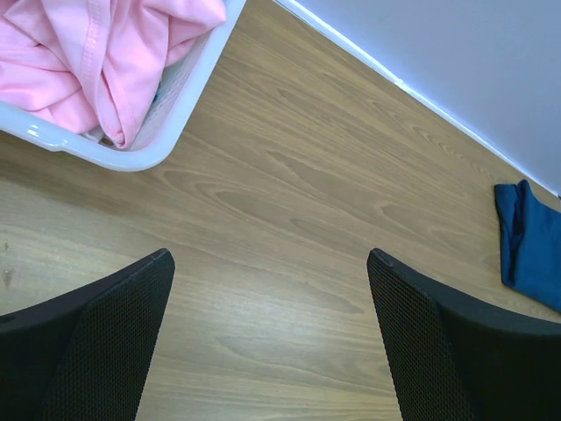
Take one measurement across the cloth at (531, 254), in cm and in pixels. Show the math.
Actual span ~ 22.3 cm
Edges: (525, 181), (535, 299)
Apparent span = sqrt((535 - 525)**2 + (299 - 181)**2) = 118 px
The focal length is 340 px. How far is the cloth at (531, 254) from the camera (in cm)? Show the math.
Depth = focal length * actual span / apparent span = 340 * 22.3 / 118 = 64.3 cm
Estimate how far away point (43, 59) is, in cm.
26.7
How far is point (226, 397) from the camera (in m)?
0.327
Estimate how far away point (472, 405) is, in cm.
7.0
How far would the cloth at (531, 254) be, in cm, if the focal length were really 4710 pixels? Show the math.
Depth = focal length * actual span / apparent span = 4710 * 22.3 / 118 = 890.1 cm
